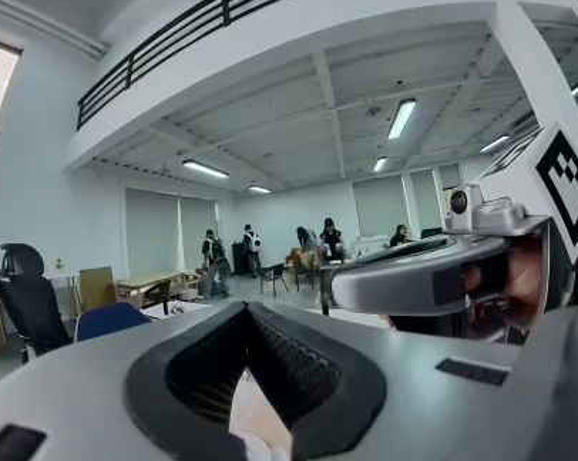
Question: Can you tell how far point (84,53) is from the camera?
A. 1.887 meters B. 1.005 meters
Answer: A

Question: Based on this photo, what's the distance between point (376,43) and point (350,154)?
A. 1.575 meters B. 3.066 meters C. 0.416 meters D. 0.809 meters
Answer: B

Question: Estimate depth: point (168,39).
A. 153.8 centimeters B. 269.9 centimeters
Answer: A

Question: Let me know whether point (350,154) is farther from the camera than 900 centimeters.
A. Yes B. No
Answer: B

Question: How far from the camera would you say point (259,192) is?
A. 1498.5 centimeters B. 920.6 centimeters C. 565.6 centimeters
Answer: C

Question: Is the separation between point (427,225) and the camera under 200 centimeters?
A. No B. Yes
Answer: A

